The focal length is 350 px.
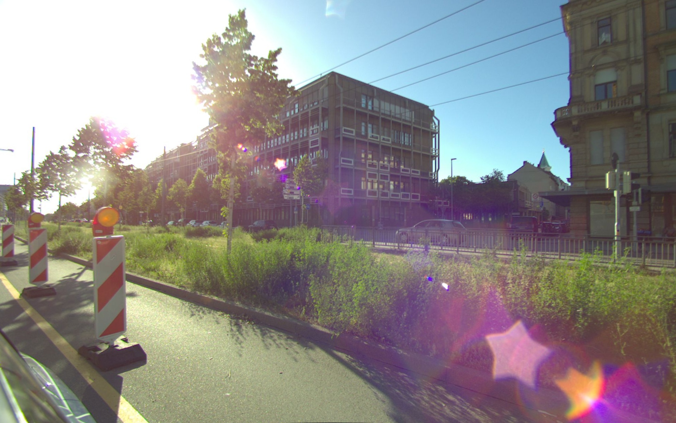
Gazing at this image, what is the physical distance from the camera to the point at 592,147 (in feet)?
78.9

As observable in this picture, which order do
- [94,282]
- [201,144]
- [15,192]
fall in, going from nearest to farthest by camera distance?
[94,282]
[15,192]
[201,144]

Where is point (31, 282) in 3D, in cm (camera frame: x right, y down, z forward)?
(-698, 163, 815)

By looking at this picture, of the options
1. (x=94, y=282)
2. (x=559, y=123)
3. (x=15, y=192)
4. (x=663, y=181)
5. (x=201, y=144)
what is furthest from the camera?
(x=201, y=144)

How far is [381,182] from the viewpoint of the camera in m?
54.2

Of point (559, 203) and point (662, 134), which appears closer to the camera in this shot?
point (662, 134)

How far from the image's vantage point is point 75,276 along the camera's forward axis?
29.4 feet

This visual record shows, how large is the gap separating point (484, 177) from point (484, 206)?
597 cm

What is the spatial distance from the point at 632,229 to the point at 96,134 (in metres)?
30.3

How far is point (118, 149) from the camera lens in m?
14.5

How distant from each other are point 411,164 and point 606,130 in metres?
33.5

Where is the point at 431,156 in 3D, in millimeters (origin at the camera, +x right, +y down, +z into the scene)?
(17313, -9080, 61301)

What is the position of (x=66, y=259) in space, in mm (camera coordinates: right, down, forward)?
(-9569, 1734, 12608)

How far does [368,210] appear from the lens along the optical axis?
51.8 m

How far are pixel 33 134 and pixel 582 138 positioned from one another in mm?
46287

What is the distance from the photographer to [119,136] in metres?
14.9

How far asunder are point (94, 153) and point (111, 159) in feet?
2.96

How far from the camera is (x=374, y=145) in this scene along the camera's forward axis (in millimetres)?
52144

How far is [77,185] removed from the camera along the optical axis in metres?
22.4

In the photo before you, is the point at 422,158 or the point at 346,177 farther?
the point at 422,158

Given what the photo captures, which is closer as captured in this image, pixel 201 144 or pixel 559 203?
pixel 559 203

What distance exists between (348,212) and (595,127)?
3037 centimetres

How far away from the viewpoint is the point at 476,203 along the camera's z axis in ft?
171
